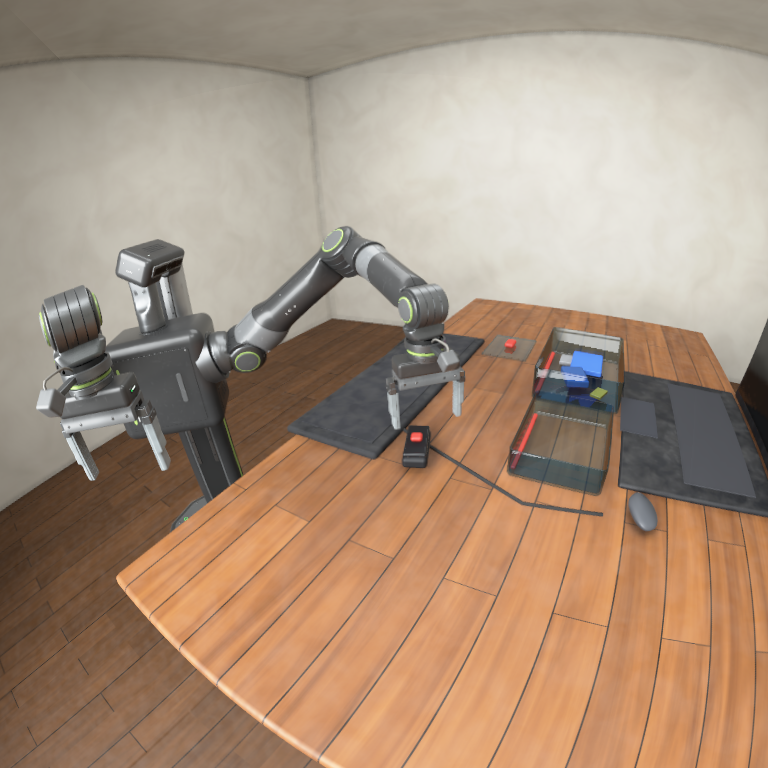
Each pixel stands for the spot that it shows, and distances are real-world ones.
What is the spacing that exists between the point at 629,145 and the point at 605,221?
63.2 centimetres

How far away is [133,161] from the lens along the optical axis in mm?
2006

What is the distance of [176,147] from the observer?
2.25 meters

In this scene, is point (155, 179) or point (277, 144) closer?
point (155, 179)

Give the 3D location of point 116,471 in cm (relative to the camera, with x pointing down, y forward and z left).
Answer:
(53.0, 197.9, 162.1)

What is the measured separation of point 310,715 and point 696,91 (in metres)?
3.58

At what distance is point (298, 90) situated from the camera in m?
3.04

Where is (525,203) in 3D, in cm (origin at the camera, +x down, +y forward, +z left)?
(-140.8, 273.3, -110.4)

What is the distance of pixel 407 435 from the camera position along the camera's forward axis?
769 mm

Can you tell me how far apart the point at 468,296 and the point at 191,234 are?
2341 millimetres

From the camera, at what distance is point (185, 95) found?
84.32 inches

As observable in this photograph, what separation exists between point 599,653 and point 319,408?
75.3 cm

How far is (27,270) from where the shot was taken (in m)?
1.59

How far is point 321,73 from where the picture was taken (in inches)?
117.89

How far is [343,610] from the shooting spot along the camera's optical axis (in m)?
0.46

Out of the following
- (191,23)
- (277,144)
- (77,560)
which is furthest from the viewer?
(277,144)

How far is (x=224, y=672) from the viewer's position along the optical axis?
0.37 metres

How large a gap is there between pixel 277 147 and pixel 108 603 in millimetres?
3586

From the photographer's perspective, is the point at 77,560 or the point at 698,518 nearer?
the point at 698,518

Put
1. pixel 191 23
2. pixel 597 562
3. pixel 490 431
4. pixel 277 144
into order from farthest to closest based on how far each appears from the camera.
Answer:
pixel 277 144 → pixel 191 23 → pixel 490 431 → pixel 597 562

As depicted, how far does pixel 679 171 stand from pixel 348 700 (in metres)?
3.29

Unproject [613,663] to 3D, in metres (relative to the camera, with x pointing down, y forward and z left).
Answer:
(0.337, 0.336, -0.277)

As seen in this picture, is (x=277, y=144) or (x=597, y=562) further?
(x=277, y=144)
